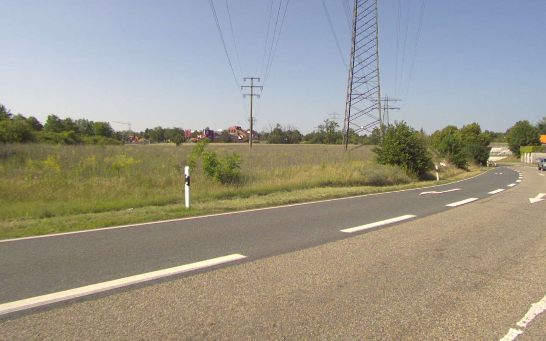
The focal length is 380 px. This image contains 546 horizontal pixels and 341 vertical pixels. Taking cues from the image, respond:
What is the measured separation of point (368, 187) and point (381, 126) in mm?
45567

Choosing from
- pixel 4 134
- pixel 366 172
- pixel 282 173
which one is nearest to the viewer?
pixel 282 173

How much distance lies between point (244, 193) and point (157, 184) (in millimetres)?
3580

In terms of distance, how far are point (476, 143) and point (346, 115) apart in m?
26.8

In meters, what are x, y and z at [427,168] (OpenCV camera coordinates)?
(11.64, -0.21, 29.32)

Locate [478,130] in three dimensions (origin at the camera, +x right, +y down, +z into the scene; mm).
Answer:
(41841, -7865, 79298)

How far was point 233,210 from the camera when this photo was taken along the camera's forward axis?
1020cm

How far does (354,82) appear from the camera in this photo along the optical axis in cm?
6254

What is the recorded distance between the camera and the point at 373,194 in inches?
593

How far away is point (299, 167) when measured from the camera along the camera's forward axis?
21955 millimetres

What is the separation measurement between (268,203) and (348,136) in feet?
195

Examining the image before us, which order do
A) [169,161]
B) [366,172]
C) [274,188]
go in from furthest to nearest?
[169,161] > [366,172] > [274,188]

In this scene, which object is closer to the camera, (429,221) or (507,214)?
(429,221)

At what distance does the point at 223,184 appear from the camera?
50.0ft

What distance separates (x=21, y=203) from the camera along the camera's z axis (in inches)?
401

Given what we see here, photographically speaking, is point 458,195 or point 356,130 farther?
point 356,130

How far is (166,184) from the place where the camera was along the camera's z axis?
48.9ft

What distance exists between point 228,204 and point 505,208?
7966 millimetres

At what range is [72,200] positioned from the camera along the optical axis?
10974 mm

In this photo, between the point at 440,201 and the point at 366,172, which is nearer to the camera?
the point at 440,201

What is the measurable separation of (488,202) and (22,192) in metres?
14.6

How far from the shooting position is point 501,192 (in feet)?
55.1

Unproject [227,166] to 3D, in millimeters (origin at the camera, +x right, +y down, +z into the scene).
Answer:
(-1933, -161, 15891)
